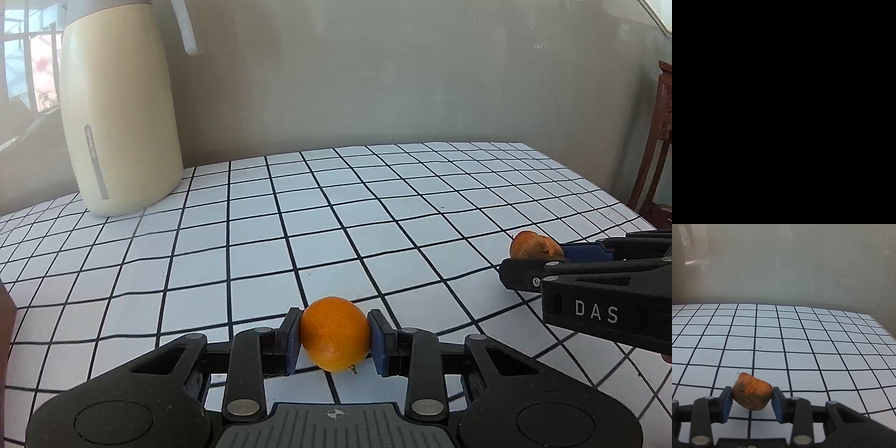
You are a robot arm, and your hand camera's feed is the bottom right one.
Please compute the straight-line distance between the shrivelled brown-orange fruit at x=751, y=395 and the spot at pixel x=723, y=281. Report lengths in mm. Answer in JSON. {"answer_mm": 365}
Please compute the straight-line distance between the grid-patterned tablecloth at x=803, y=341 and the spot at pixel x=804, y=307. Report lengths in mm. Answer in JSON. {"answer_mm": 167}
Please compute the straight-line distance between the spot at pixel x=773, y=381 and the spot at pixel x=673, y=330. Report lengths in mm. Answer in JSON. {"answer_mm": 223}
